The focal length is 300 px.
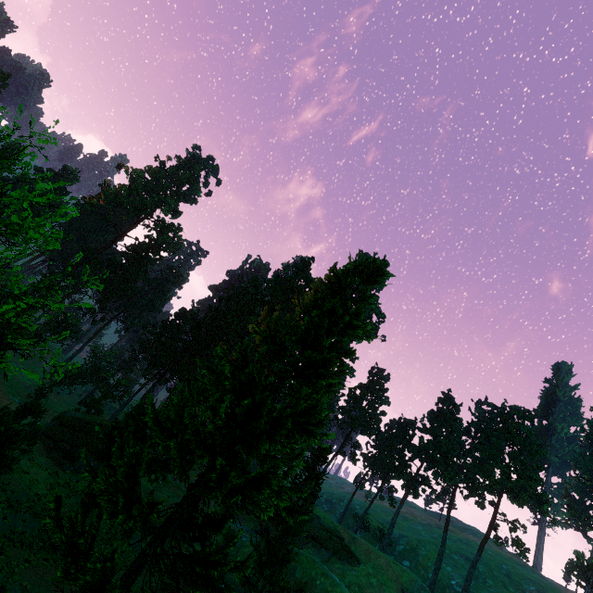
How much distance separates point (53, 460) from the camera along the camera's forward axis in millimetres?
27812

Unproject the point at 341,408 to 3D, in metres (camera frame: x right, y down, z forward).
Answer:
(9.22, 22.91, 60.84)

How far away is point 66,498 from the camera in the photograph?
79.8ft

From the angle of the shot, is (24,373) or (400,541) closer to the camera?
(24,373)

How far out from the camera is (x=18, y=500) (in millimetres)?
20562

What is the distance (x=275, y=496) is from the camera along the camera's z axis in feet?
35.7

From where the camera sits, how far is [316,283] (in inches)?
595

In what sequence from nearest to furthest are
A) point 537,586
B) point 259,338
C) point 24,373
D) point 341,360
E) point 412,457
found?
1. point 259,338
2. point 341,360
3. point 24,373
4. point 412,457
5. point 537,586

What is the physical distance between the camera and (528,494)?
47125 millimetres

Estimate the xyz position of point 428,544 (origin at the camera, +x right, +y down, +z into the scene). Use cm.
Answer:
(2762, 5185, 6203)

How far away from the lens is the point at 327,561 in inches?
1608

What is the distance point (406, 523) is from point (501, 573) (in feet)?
63.3

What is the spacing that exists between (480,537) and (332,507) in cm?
4166

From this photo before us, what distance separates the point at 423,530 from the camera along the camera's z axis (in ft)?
228

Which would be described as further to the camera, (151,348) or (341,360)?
(151,348)

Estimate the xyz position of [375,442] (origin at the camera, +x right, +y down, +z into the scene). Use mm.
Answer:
(16048, 29562, 60062)

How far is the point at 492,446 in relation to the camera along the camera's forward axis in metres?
54.3

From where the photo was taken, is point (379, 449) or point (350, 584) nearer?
point (350, 584)

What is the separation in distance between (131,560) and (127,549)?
855 millimetres

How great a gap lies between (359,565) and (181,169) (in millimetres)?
79122

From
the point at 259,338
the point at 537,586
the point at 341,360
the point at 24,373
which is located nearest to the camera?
the point at 259,338

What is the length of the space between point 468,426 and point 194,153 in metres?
86.8

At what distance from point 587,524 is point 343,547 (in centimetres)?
6544
